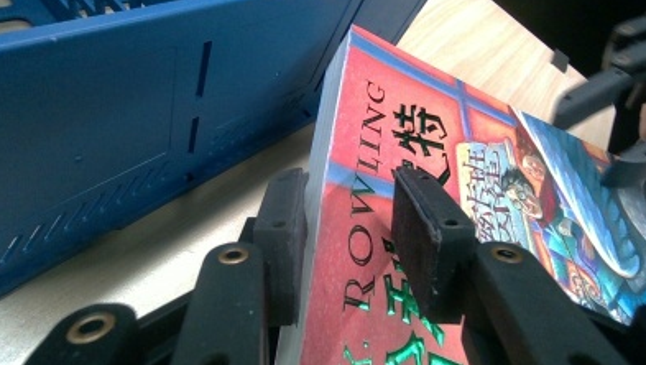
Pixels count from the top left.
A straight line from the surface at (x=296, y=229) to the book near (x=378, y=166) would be 38 millimetres long.
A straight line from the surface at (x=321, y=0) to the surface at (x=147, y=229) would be 115 millimetres long.
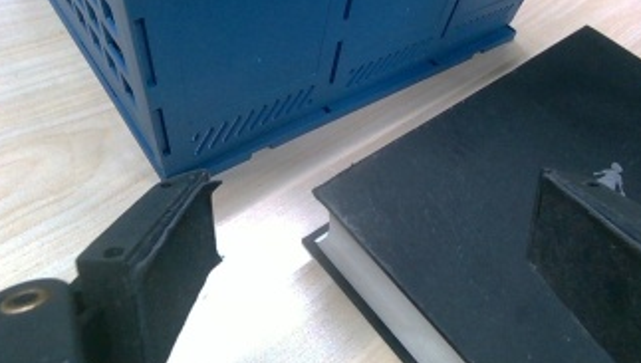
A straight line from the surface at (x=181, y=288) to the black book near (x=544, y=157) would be 155 millimetres long.
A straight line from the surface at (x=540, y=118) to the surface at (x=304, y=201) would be 113 millimetres long.
